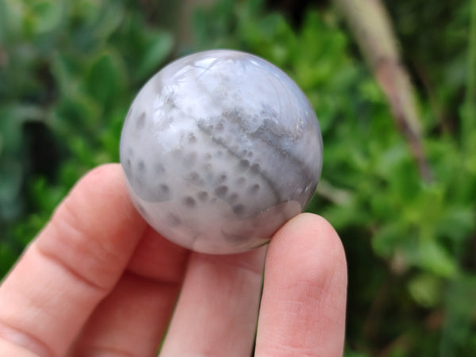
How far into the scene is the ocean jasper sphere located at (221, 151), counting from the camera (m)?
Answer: 0.15m.
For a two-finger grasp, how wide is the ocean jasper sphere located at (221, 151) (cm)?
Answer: 4cm.
